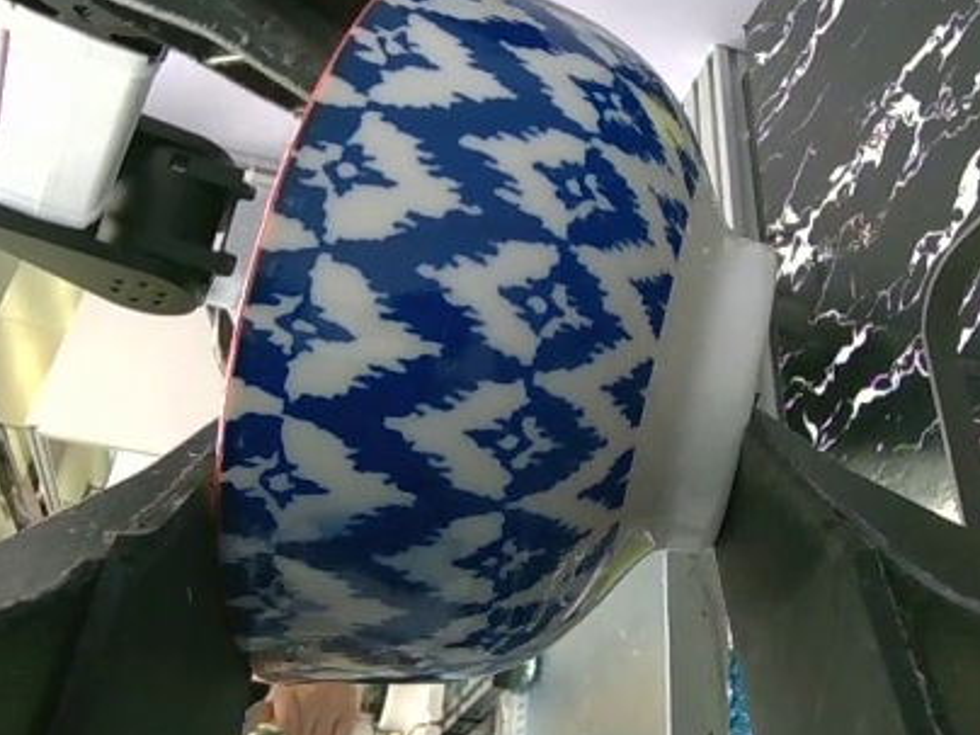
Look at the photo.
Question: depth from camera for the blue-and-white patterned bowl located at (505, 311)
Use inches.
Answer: 4.2in.

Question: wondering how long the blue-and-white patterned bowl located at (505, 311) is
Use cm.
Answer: 9.2cm.

